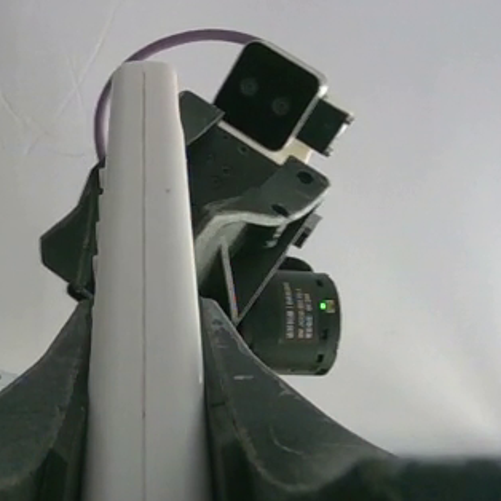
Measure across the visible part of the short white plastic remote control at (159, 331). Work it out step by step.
Physical size ≈ 1.6 cm
Edge pixels: (91, 331), (200, 331)
Apparent size = 200 − 91 = 109 px
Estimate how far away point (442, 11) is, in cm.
78.4
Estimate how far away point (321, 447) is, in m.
0.073
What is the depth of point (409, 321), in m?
0.892
